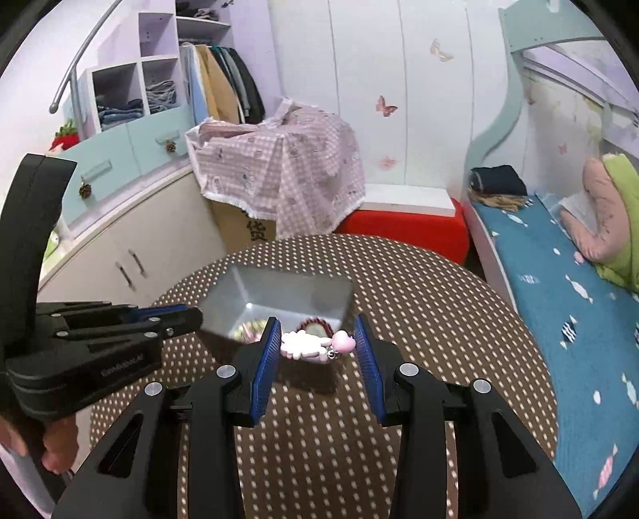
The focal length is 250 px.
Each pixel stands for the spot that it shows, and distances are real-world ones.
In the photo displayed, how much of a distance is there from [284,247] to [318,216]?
0.616 meters

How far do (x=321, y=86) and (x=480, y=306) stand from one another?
148.2cm

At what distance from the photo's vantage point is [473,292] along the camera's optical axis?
0.952ft

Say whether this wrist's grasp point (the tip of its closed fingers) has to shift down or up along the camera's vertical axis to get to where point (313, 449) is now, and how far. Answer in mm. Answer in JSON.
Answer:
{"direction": "down", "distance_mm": 124}

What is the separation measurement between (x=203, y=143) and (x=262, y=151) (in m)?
0.364

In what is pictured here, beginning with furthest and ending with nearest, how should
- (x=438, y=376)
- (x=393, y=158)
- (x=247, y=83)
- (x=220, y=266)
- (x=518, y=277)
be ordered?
(x=393, y=158)
(x=247, y=83)
(x=518, y=277)
(x=220, y=266)
(x=438, y=376)

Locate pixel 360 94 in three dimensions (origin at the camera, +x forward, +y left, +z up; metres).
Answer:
(1.182, -0.270, 1.013)

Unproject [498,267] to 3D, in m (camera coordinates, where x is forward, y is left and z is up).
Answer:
(0.780, -0.722, -0.004)

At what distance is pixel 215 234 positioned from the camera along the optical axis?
114.0 centimetres

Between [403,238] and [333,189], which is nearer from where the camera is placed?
[333,189]

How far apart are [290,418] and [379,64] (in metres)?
1.587

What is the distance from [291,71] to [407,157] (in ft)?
2.974

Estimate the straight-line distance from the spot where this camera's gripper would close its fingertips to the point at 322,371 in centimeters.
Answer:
7.2

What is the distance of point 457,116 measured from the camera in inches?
42.11

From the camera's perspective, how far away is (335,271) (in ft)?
1.195

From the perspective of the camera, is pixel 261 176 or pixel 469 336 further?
pixel 261 176

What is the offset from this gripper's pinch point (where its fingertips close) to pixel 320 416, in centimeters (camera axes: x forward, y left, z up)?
(7.0, -0.4, -10.3)

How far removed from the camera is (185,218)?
0.942 metres

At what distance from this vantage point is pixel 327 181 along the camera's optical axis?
3.481ft

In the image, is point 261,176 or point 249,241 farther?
point 249,241

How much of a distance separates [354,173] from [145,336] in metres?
1.350

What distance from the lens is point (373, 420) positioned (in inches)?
7.44

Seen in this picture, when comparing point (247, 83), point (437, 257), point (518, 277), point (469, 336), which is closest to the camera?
point (469, 336)

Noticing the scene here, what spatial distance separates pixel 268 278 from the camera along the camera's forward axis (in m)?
0.279

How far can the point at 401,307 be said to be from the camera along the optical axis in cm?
29.3

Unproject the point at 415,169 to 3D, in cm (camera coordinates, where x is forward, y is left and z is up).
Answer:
(137.7, -63.0, 60.4)

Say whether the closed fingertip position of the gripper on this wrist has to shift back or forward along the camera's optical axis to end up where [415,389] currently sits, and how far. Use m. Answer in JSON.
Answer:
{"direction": "back", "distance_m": 0.067}
